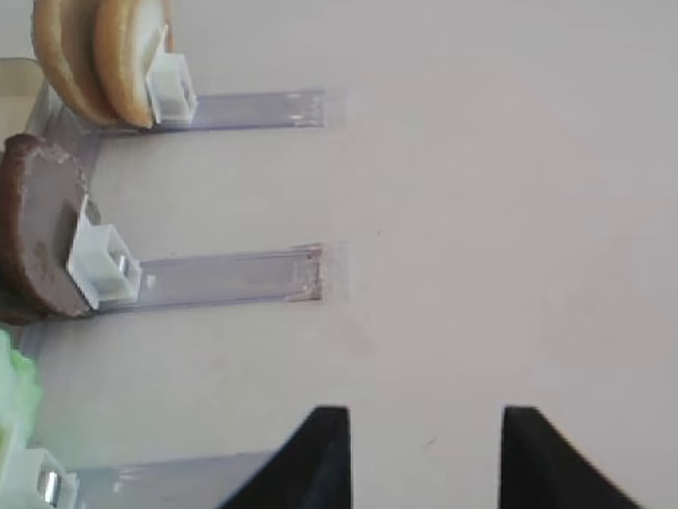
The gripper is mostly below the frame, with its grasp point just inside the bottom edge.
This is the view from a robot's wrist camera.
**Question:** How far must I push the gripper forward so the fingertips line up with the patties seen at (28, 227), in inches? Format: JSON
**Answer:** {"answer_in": 8.6}

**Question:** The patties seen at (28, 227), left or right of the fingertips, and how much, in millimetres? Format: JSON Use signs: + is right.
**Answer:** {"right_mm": -178}

